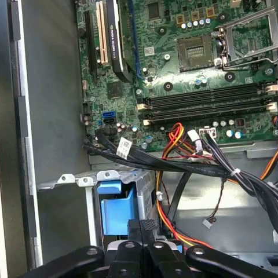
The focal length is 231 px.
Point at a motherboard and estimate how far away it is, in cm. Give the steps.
Position in the image: (196, 58)
Opposite edges: (82, 77), (275, 67)
Size in pixels = √((275 − 82)² + (77 − 67)²) = 193 px
Physical size ≈ 24.5 cm
Depth = focal length × physical size ÷ size in pixels = 231 × 24.5 ÷ 193 = 29.3 cm
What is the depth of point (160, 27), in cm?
30.0
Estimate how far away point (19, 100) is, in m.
0.175
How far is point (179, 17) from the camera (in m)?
0.289
